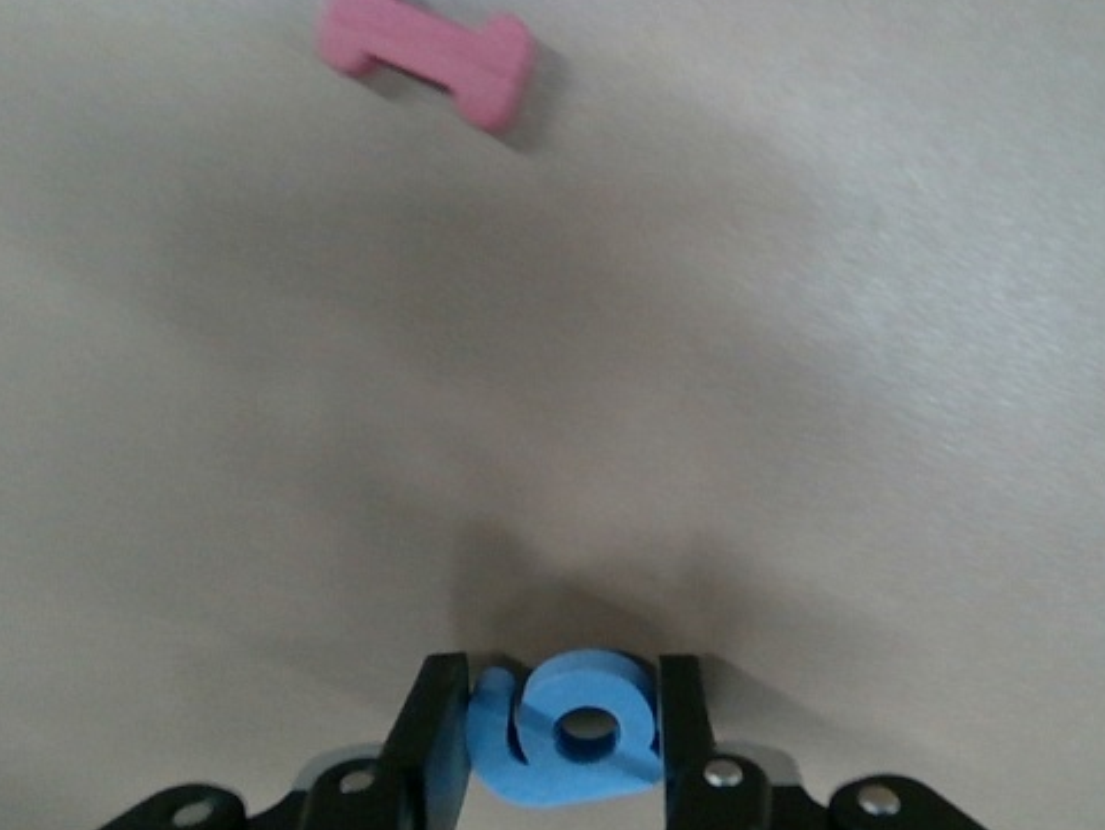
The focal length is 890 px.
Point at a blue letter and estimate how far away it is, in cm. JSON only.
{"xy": [563, 725], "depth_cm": 15.5}
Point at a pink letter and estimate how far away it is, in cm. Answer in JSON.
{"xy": [426, 44], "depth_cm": 13.5}
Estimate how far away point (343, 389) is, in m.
0.153
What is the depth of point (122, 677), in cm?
16.4
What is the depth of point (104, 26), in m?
0.144
